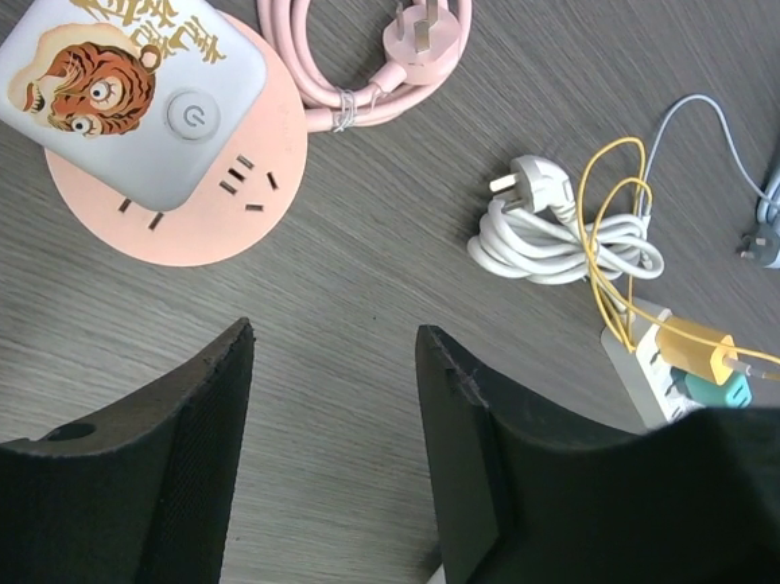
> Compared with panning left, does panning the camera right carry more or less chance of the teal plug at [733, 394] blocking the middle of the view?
more
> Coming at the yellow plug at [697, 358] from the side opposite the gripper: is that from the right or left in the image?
right
